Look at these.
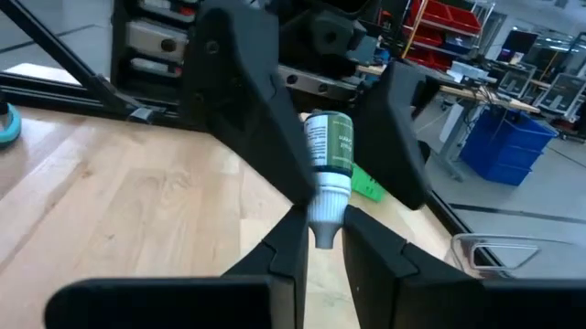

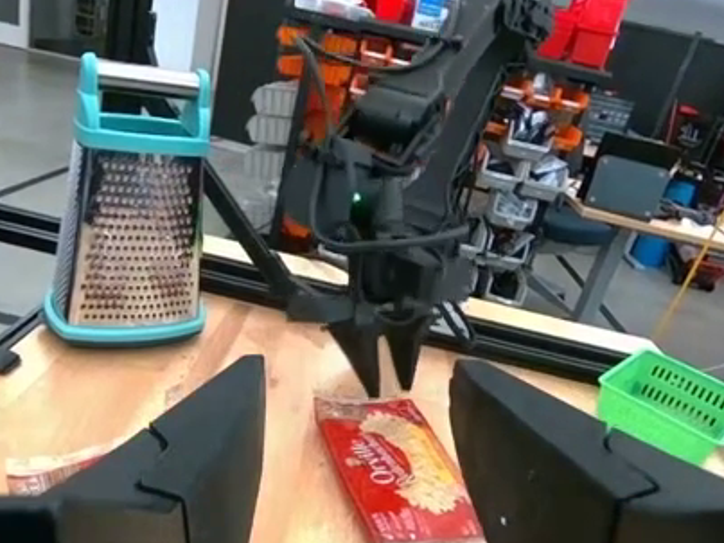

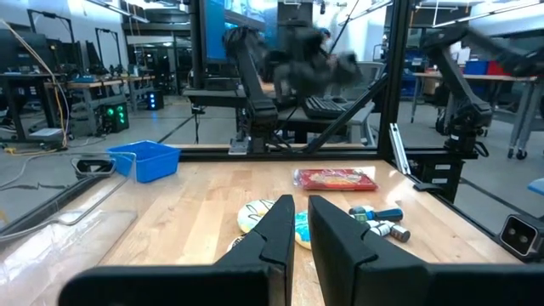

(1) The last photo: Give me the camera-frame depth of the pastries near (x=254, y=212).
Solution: 458 mm.
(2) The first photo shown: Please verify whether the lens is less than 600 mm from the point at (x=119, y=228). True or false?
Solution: True.
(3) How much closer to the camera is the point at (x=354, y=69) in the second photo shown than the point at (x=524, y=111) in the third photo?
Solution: 1064 mm.
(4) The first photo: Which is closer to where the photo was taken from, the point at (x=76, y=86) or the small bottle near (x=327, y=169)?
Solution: The small bottle near (x=327, y=169).
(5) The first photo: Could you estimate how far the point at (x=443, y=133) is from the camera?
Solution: 3128 mm.
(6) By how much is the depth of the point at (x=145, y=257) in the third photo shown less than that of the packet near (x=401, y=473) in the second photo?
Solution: 101 mm.
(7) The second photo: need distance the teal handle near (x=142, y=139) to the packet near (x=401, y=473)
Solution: 353 mm.
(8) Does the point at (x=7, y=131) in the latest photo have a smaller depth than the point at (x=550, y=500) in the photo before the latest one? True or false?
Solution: False.
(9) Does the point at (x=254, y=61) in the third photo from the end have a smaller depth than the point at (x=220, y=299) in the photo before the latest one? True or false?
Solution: True.
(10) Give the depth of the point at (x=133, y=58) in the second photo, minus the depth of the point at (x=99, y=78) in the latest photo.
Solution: -3440 mm.
